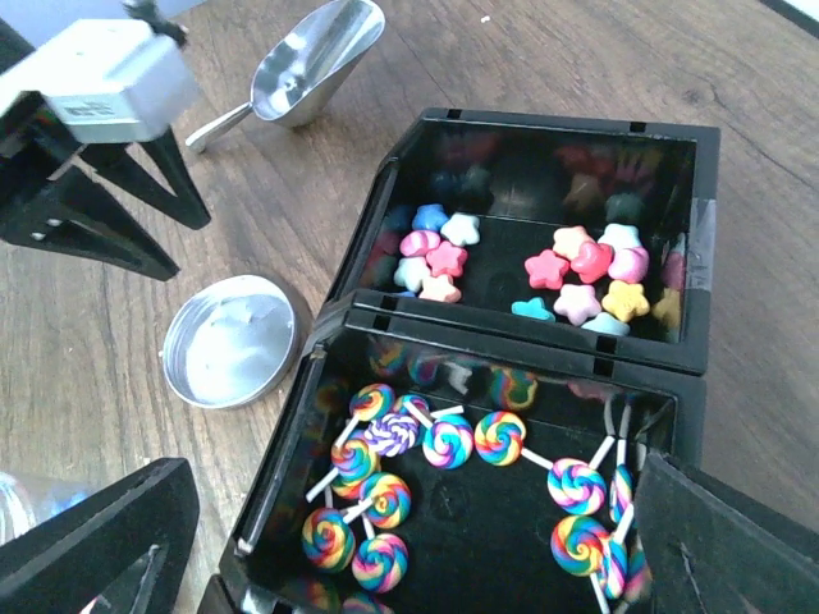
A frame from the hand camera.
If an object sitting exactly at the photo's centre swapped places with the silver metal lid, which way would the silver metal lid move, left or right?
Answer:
right
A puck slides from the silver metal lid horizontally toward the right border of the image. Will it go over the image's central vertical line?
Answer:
yes
